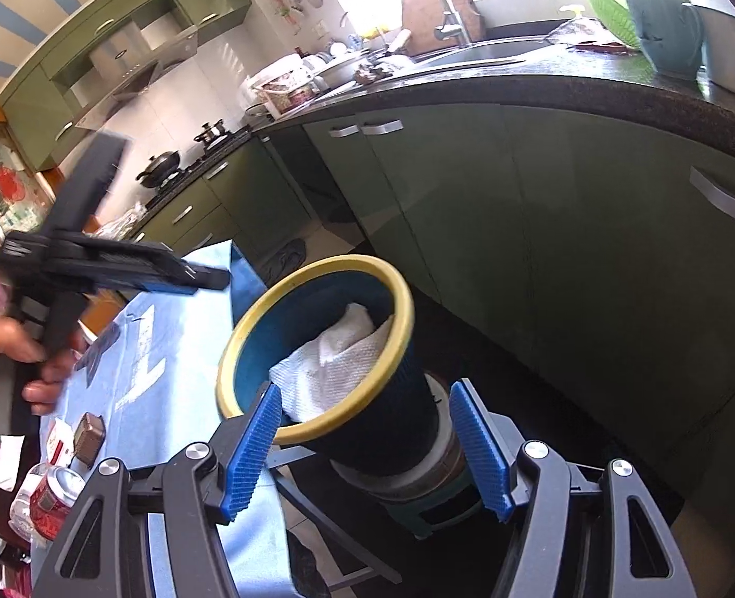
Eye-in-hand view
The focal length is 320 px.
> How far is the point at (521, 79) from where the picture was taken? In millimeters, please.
Looks like 255 millimeters.
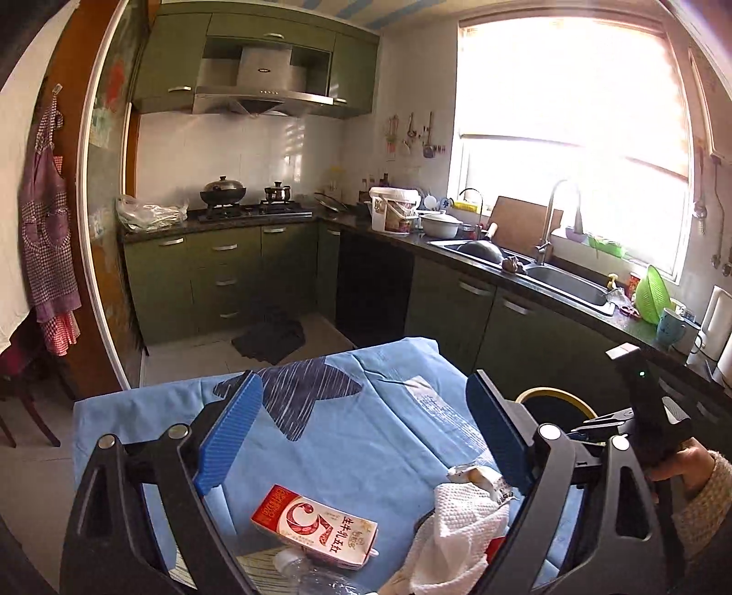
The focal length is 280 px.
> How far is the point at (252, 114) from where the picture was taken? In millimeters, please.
Looks like 1556 millimeters.
